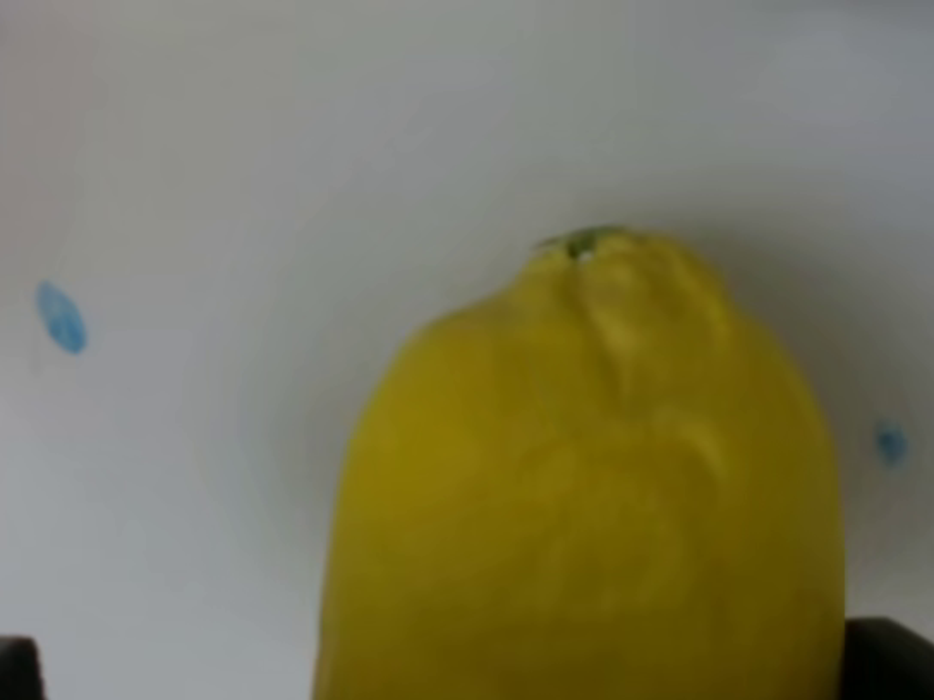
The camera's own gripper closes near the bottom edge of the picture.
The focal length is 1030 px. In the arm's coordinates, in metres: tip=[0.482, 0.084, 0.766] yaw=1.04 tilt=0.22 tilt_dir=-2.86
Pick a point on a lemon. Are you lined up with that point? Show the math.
Lemon: at (584, 567)
Where the gripper would land: (445, 684)
Offset right in the picture ≈ 0.014 m
Offset up in the picture ≈ 0.019 m
Picture right, in the arm's axes = (cos(yaw), sin(yaw)) = (cos(1.04), sin(1.04)) = (0.506, 0.862)
Picture up, in the arm's axes = (-sin(yaw), cos(yaw)) = (-0.862, 0.506)
Move = offset right * picture right + offset up * picture up = 0.014 * (0.506, 0.862) + 0.019 * (-0.862, 0.506) = (-0.009, 0.022) m
Goal = tip + move = (0.482, 0.084) + (-0.009, 0.022) = (0.473, 0.106) m
Length of the move = sqrt((-0.009)^2 + 0.022^2) = 0.024 m
Lined up (within 0.02 m)? 0.024 >= 0.02, so no
